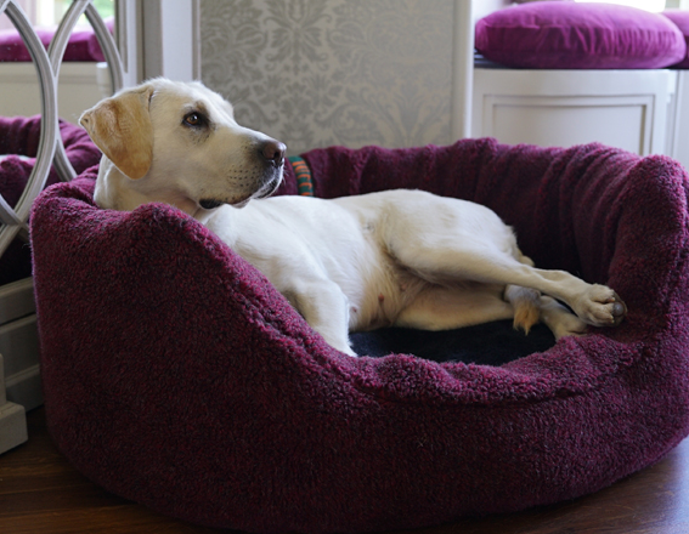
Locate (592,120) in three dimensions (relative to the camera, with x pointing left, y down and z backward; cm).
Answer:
(-102, -60, -310)

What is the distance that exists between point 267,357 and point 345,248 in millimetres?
794

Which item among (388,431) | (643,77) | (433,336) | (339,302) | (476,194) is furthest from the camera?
(643,77)

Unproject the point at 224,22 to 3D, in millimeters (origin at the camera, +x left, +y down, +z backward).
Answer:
(434, -885, -2743)

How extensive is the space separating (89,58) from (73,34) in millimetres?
91

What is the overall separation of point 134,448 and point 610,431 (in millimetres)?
972

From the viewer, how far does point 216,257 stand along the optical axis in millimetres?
1416

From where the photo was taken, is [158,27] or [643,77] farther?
[643,77]

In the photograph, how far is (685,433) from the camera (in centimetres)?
175

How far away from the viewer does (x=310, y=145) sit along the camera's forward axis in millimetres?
2875

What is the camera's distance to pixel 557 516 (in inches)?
61.1

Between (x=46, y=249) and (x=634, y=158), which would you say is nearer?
(x=46, y=249)

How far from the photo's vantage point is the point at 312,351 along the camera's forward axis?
143 centimetres

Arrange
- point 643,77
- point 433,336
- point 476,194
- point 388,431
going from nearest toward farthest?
point 388,431 < point 433,336 < point 476,194 < point 643,77

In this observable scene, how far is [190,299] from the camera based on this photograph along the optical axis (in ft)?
4.66

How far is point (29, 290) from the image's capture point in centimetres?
204

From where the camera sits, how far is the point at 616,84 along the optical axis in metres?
3.05

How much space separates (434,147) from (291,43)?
0.65 m

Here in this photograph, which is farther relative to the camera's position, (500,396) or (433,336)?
(433,336)

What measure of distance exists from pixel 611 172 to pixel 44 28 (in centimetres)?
160

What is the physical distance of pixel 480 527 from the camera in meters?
1.51

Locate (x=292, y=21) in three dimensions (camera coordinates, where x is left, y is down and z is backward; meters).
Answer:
(0.19, -0.89, -2.74)

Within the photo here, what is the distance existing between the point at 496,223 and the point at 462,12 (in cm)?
91
